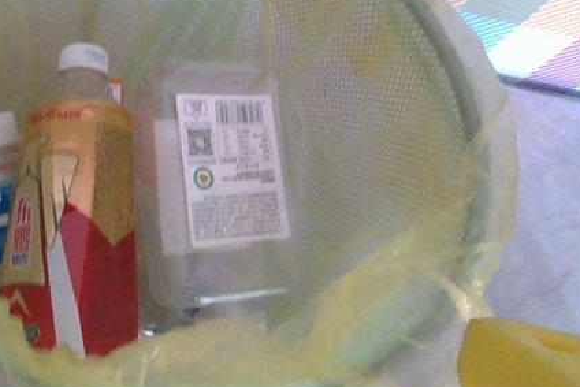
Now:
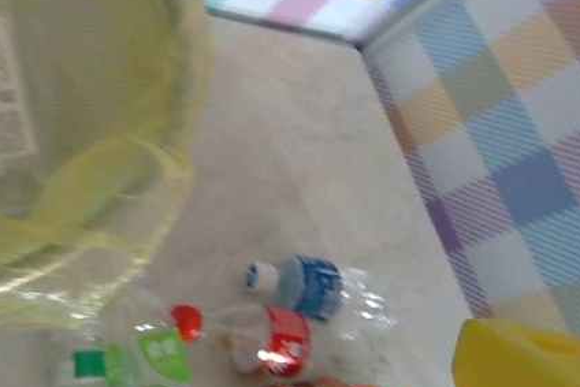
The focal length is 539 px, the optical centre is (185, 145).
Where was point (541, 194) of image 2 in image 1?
out of view
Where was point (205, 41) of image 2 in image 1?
[509, 155]
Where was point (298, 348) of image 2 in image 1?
out of view
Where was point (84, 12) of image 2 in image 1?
[353, 97]
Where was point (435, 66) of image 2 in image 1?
out of view
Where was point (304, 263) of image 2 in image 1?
out of view
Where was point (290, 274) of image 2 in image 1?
out of view
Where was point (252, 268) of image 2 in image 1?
hidden
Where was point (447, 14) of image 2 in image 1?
out of view
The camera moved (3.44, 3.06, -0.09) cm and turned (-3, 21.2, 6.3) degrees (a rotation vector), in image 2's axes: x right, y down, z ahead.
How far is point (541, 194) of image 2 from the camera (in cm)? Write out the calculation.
Match in image 1: out of view, so can't triangulate
Depth ≈ 75.0 cm
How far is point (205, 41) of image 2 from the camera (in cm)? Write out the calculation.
Match in image 1: (509, 155)
Lens distortion: small
With the camera's turn undone = (509, 155) rotated by (3, -21.2, -6.3) degrees = (277, 106)
Disparity in x = 277 − 205 = 72 px
Pixels from centre = 277 − 185 = 92 px
Depth = (focal length × move right − pixels from centre × move ahead) ÷ disparity = (539 × 3.44 − 92 × (-0.09)) ÷ 72 = (1854.16 − (-8.28)) ÷ 72 = 1862.44 ÷ 72 = 25.9 cm
